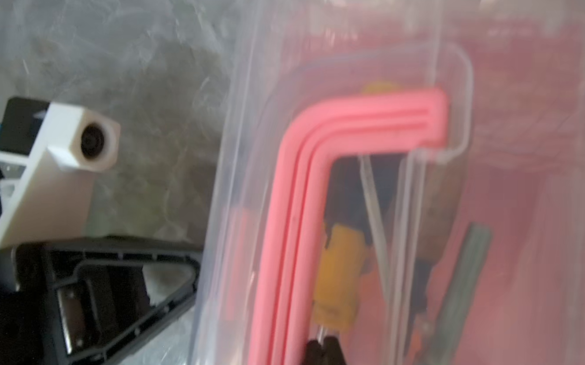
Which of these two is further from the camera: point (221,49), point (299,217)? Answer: It's point (221,49).
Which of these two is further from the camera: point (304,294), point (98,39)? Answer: It's point (98,39).
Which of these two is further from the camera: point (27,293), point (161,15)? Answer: It's point (161,15).
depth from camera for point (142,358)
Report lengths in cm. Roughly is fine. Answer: Maybe 25 cm.
